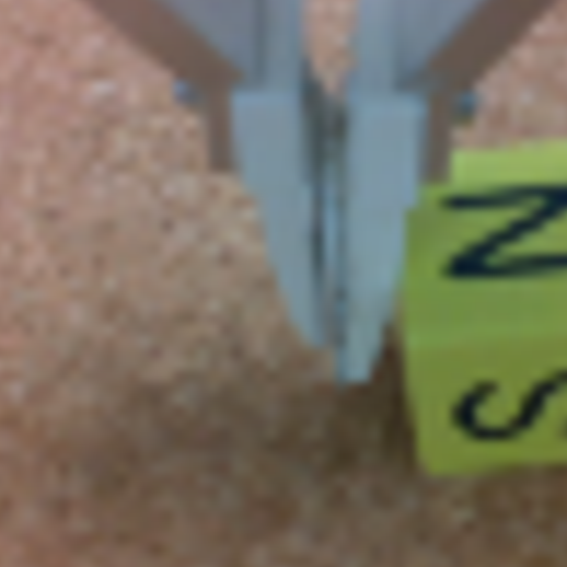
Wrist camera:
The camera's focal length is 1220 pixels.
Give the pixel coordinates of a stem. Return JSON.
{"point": null}

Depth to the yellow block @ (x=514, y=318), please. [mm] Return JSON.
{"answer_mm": 155}

